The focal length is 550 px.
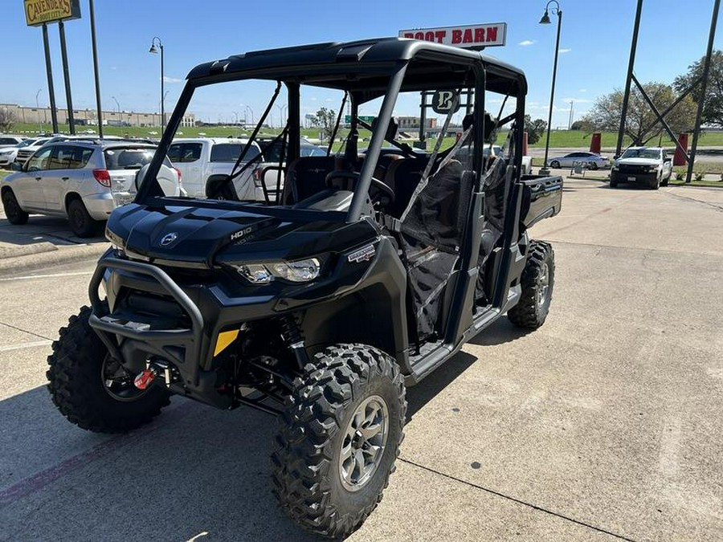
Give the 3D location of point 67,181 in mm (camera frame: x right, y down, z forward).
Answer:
(-5131, -1558, 9688)

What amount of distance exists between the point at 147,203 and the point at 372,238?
1.41 meters

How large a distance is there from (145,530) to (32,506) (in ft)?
2.09

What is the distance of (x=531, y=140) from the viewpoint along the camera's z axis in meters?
44.4

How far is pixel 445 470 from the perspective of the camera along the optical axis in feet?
9.97

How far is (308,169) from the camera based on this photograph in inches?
155

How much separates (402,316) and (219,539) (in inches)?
53.1

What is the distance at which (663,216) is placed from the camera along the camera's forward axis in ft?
46.0

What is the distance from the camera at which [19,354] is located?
14.8ft

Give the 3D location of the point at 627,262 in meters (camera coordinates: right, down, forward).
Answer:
(4.04, -0.12, 8.41)

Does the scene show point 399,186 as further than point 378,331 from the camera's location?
Yes

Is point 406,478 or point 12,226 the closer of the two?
point 406,478

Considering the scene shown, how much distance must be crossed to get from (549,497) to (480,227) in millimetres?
1654

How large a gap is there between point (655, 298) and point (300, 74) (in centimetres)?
524

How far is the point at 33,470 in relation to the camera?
301cm

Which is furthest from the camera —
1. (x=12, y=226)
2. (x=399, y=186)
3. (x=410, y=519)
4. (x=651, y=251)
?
(x=12, y=226)

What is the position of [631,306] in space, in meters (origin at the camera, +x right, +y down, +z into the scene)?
(2.99, 0.39, 6.14)

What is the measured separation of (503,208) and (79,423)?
326 centimetres

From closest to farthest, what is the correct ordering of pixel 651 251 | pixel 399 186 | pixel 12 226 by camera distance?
pixel 399 186 < pixel 651 251 < pixel 12 226

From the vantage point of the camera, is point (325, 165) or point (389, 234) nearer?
point (389, 234)

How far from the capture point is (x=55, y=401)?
3.06 metres

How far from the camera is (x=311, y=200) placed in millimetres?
2766

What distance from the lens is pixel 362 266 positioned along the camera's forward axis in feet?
8.34
